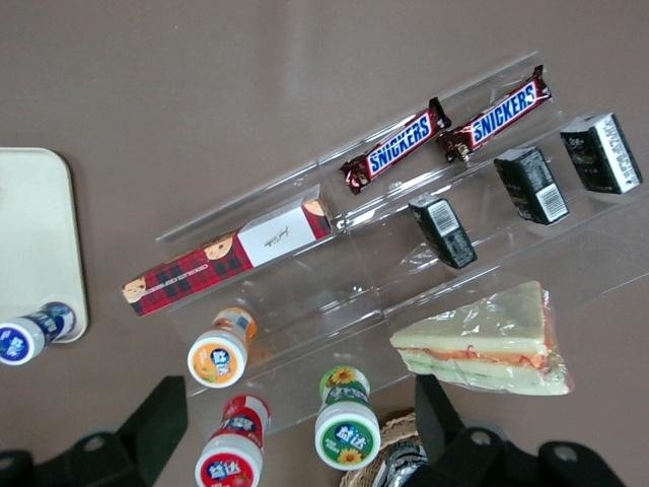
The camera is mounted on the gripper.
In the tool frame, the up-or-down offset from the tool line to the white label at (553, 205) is 62 mm up.
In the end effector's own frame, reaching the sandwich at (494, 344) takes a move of 138 mm right, 44 mm down and 145 mm forward.
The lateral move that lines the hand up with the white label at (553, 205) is 221 mm right.
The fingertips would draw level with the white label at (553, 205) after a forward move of 224 mm.
